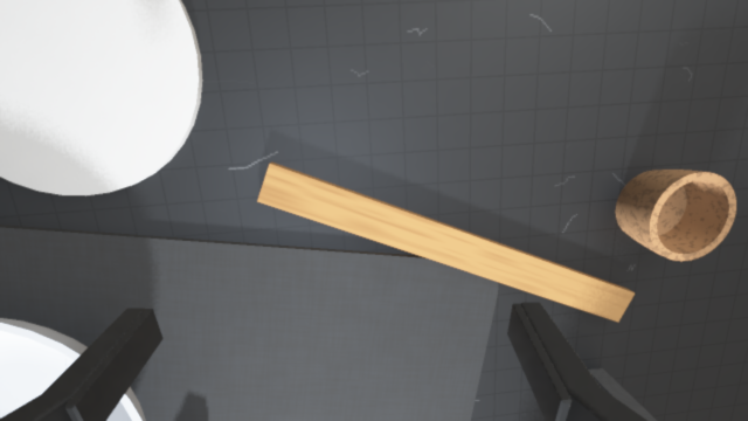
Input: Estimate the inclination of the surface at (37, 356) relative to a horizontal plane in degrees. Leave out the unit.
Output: 0
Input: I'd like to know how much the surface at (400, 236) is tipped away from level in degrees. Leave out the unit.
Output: 0
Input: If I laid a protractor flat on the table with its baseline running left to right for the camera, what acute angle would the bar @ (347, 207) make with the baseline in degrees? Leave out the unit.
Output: 21
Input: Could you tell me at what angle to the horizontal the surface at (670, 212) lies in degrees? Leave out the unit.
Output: 0
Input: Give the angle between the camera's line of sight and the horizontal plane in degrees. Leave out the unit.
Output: 74
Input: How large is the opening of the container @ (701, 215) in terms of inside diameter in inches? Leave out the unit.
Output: 1
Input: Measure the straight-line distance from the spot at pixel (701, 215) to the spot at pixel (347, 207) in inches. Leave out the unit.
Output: 6
